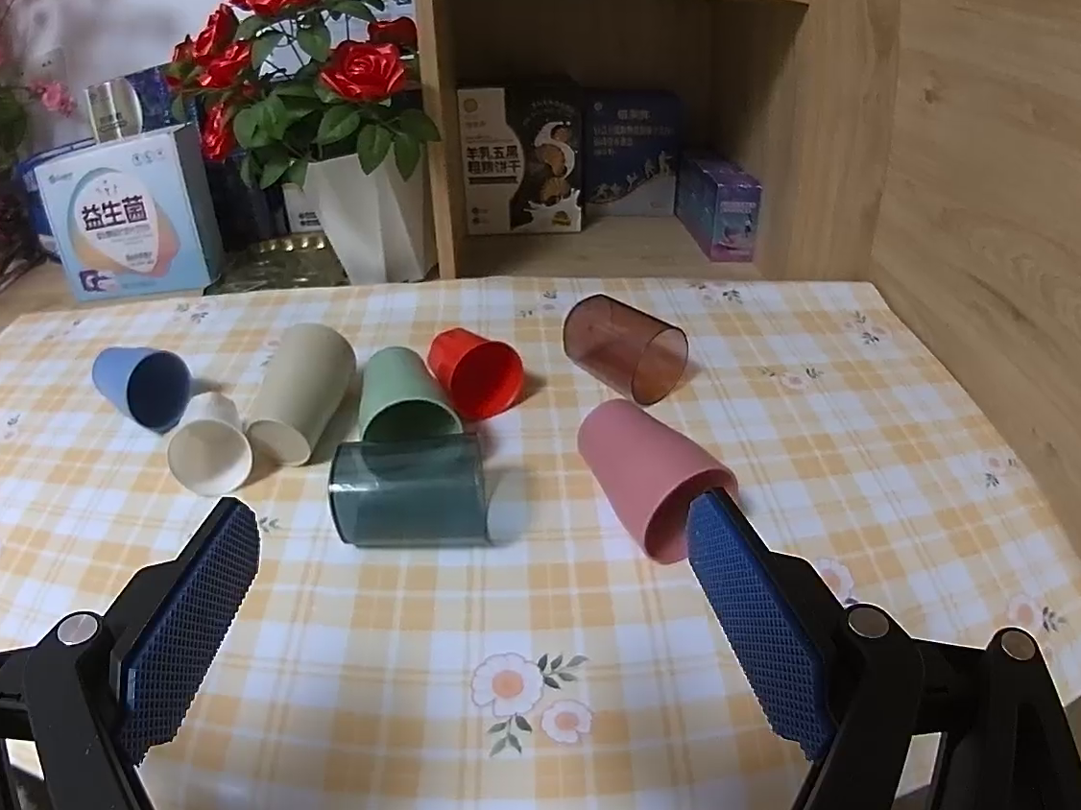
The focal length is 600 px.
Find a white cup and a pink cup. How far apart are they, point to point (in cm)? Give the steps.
White cup: pixel (207, 446), depth ≈ 41.0 cm
Pink cup: pixel (650, 472), depth ≈ 33.3 cm
Offset in the image plane ≈ 30.1 cm
Depth offset = 41.0 - 33.3 = 7.7 cm
Distance = sqrt(offset in the image plane^2 + depth offset^2) = sqrt(30.1^2 + 7.7^2) = 31.1 cm
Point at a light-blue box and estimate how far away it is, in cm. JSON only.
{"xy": [128, 207], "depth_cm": 74.3}
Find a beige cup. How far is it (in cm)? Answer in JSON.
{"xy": [309, 376], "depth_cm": 45.2}
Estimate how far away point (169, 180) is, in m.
0.723
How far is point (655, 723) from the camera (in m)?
0.255
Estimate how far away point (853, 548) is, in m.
0.328
